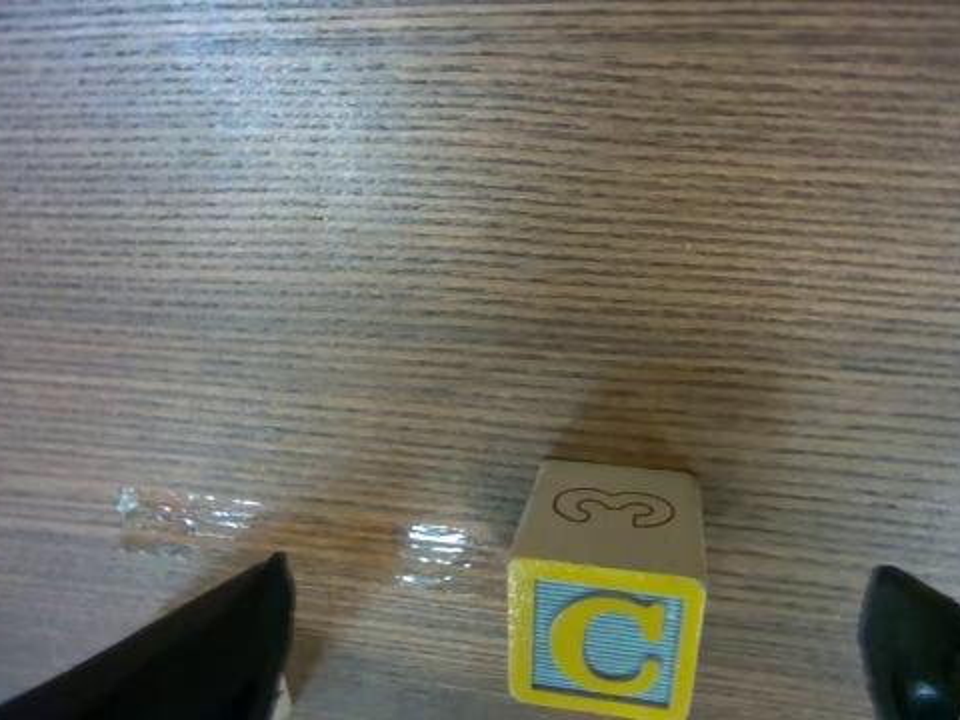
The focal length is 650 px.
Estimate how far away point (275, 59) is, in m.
0.105
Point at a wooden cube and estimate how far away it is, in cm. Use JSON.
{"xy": [609, 547], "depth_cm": 9.8}
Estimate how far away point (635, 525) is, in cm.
10.5
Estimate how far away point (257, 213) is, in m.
0.115
